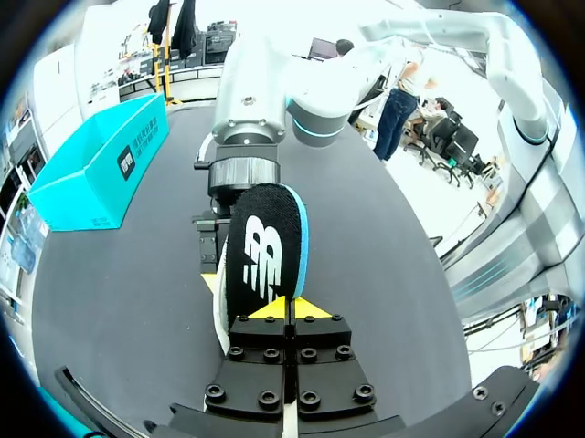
(1) depth of the insole seen at (265, 242)
[A] 6 centimetres
[B] 12 centimetres
[C] 22 centimetres
[D] 42 centimetres
Solution: [B] 12 centimetres
(2) Work out whether the point at (162, 173) or the point at (199, 156) is the more distant one.
[A] the point at (162, 173)
[B] the point at (199, 156)
Solution: [A] the point at (162, 173)
(3) Let me know the depth of the point at (365, 146).
[A] 59 centimetres
[B] 33 centimetres
Solution: [A] 59 centimetres
(4) Between the point at (184, 115) and the point at (236, 288), which is further from where the shot was taken?
[A] the point at (184, 115)
[B] the point at (236, 288)
Solution: [A] the point at (184, 115)
(5) Which object has the greater depth, the point at (389, 185) or the point at (235, 281)?
[A] the point at (235, 281)
[B] the point at (389, 185)
Solution: [B] the point at (389, 185)
